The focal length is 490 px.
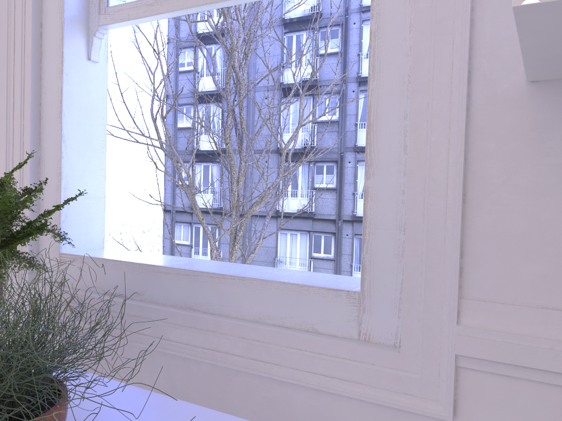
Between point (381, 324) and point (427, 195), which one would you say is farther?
point (381, 324)

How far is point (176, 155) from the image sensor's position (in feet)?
9.28

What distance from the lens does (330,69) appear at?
4.68 meters

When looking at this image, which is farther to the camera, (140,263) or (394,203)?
(140,263)

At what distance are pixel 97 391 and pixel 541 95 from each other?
1003 mm

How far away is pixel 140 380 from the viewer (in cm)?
136

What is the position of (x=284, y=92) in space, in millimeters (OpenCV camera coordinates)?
(36, -1190, 4920)

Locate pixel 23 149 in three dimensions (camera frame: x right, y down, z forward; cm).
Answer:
(-85, -20, 160)

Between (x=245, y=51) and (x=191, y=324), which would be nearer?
(x=191, y=324)

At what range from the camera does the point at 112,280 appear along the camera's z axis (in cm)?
146

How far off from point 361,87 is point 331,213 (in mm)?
1209

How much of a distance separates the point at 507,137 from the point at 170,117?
5.14 meters

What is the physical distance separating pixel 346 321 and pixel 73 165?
105 centimetres

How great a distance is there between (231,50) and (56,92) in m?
1.39

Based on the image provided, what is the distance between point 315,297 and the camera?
1.13 metres

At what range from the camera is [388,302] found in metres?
1.05

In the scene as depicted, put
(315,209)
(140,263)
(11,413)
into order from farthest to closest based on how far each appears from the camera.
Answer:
1. (315,209)
2. (140,263)
3. (11,413)

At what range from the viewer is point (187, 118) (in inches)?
218

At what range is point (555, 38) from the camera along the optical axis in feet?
2.12

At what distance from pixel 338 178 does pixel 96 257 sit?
3377 mm

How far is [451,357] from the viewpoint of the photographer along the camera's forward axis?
94 cm

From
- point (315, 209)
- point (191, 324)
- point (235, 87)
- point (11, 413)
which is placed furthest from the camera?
point (315, 209)

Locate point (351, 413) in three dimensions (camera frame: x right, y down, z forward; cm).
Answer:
(15, 44, 106)
